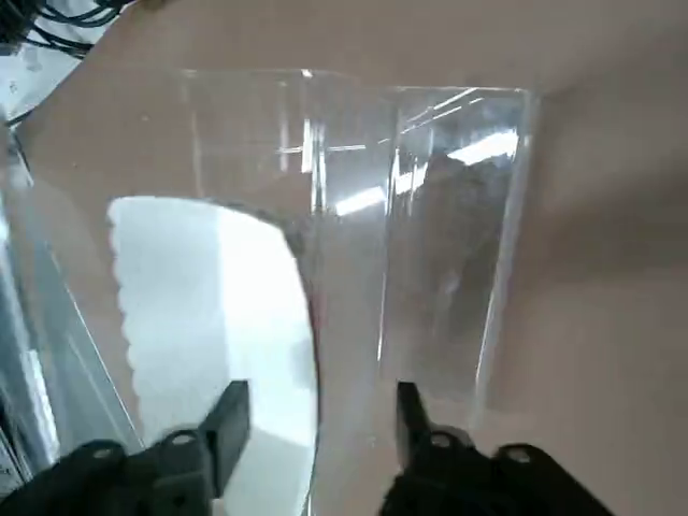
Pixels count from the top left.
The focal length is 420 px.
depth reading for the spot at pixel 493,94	264 mm.
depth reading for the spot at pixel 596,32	234 mm.
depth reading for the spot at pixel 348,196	332 mm.
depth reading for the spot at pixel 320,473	436 mm.
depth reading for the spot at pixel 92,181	509 mm.
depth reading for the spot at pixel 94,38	433 mm.
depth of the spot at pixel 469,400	331 mm.
